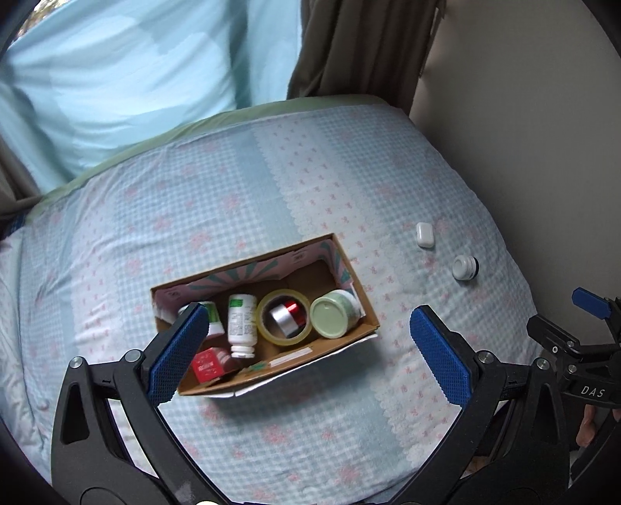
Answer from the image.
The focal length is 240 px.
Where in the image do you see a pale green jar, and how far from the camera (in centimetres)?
(333, 312), 34.0cm

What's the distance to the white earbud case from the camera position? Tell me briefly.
The depth is 48.7cm.

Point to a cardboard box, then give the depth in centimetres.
(347, 269), 36.1cm

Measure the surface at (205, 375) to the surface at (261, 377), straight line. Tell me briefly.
Close to 7.7cm.

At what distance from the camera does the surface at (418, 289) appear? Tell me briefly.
About 45.1cm.

